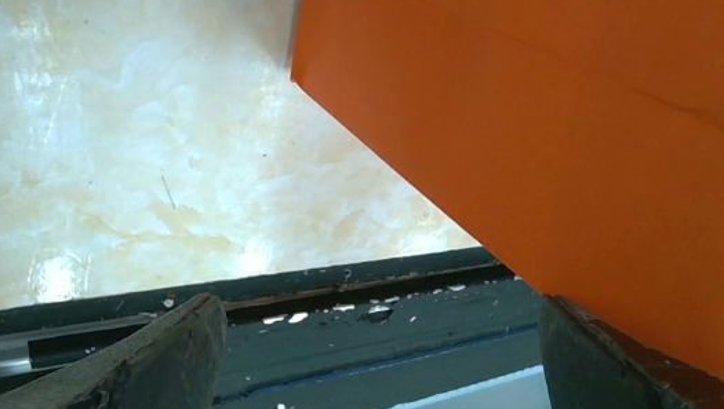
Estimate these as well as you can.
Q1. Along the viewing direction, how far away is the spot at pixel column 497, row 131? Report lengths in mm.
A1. In camera coordinates, the spot at pixel column 497, row 131 has a depth of 154mm.

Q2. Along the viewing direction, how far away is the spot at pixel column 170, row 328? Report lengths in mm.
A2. In camera coordinates, the spot at pixel column 170, row 328 has a depth of 113mm.

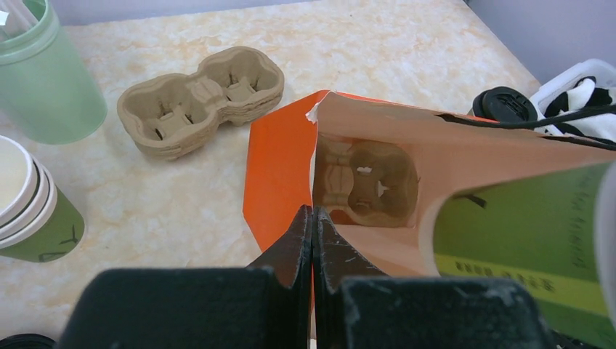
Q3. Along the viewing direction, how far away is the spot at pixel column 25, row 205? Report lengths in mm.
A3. In camera coordinates, the spot at pixel column 25, row 205 has a depth of 250mm.

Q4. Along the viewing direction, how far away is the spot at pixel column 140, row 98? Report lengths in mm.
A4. In camera coordinates, the spot at pixel column 140, row 98 has a depth of 396mm.

